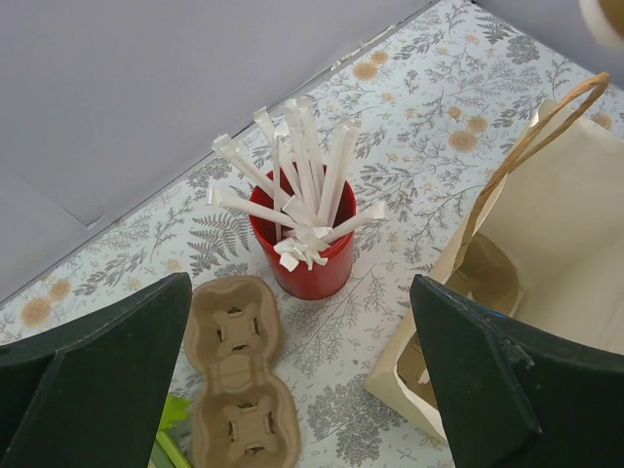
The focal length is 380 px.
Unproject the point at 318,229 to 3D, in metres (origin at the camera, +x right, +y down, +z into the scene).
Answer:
(0.011, -0.006, 0.298)

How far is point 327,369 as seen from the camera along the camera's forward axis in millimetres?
453

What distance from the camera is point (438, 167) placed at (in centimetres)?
55.1

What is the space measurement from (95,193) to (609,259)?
1.913 feet

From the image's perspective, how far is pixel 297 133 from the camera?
14.21 inches

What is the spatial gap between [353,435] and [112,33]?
50.7cm

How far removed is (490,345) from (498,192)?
199mm

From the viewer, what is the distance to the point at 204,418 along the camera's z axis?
0.387 metres

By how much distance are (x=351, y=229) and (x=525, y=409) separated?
0.877 ft

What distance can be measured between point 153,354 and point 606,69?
785 mm

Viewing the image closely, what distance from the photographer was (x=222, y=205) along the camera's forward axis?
32.2cm

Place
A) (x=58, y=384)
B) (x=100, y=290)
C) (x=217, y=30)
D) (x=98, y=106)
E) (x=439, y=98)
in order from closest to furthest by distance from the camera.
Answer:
(x=58, y=384) → (x=98, y=106) → (x=217, y=30) → (x=100, y=290) → (x=439, y=98)

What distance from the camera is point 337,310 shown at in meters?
0.479

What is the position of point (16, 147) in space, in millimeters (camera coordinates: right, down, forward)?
(-319, -99, 417)

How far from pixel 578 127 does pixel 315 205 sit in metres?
0.233

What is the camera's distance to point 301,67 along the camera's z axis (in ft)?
2.034

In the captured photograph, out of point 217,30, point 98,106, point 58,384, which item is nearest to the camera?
point 58,384

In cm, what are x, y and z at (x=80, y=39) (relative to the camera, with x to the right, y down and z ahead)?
(-22.9, -20.2, 38.6)

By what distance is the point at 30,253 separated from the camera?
52.1 cm

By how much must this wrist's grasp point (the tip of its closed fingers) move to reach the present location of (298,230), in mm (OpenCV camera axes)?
(-3, -23, 140)

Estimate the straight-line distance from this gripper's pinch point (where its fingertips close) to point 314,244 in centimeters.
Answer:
14.9

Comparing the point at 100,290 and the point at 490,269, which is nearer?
the point at 490,269

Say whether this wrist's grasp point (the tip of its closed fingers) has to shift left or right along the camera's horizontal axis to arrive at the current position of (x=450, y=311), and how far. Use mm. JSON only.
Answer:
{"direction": "right", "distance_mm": 44}

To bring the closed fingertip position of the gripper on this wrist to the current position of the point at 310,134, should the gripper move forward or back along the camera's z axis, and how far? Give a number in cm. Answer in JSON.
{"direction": "forward", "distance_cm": 21.0}

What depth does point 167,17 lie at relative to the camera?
427 mm

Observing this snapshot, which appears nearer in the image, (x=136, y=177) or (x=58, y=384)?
(x=58, y=384)

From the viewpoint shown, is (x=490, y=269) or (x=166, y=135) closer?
(x=490, y=269)
